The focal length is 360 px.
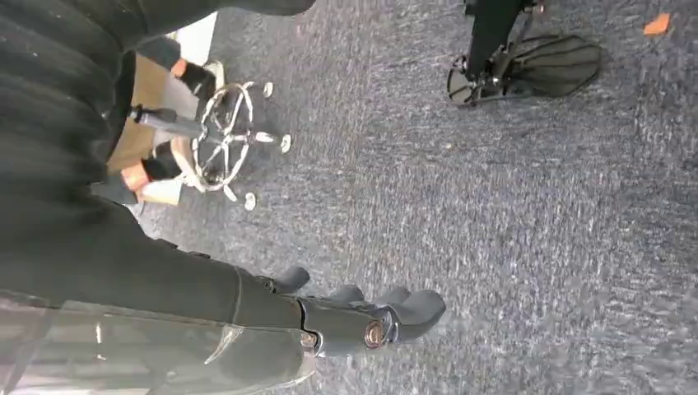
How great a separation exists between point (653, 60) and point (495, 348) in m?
0.600

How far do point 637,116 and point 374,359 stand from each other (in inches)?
29.13

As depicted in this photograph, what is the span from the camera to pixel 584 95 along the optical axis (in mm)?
677

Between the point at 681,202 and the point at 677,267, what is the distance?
0.106 meters

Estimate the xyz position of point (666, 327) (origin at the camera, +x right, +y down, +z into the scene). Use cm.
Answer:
(50.1, 20.2, 55.8)

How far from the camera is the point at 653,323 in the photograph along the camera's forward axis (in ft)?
1.862

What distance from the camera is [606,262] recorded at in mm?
617

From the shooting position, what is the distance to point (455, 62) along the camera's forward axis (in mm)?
841

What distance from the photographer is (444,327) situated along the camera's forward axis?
769mm

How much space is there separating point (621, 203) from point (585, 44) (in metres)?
0.317

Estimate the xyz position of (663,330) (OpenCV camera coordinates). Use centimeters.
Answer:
(49.8, 20.7, 55.9)

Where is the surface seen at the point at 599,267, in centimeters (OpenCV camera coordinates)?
(44.1, 11.8, 62.2)

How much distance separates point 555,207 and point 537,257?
102mm

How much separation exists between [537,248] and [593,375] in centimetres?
22.9

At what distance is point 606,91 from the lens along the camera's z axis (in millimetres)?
657

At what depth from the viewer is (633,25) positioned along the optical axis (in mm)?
649

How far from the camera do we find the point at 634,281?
23.25 inches

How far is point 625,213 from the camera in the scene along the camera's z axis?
611 mm
